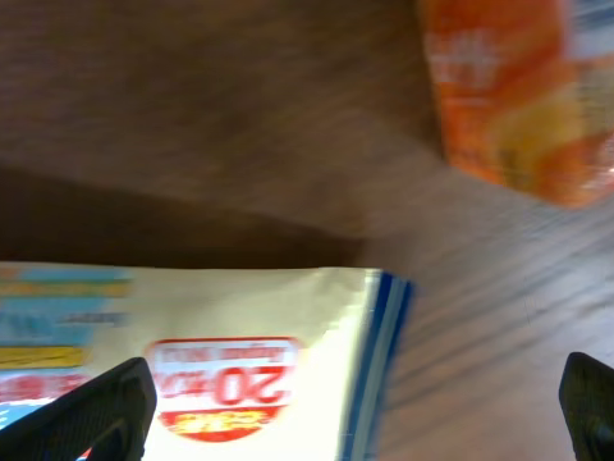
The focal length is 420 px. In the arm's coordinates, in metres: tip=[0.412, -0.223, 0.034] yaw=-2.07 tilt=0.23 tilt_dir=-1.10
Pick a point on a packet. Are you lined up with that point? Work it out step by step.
Packet: pixel (266, 343)
Going straight down, the gripper lands at: (344, 319)
Offset right in the picture: about -0.023 m
Offset up in the picture: about -0.002 m
Picture right, in the arm's axes = (cos(yaw), sin(yaw)) = (cos(-2.07), sin(-2.07)) = (-0.479, -0.878)
Picture up, in the arm's axes = (-sin(yaw), cos(yaw)) = (0.878, -0.479)
Move = offset right * picture right + offset up * picture up = -0.023 * (-0.479, -0.878) + (-0.002) * (0.878, -0.479) = (0.009, 0.021) m
Target = tip + move = (0.412, -0.223) + (0.009, 0.021) = (0.421, -0.202) m
Distance to move = sqrt(0.009^2 + 0.021^2) = 0.023 m
Lined up (within 0.02 m)? 0.023 >= 0.02, so no
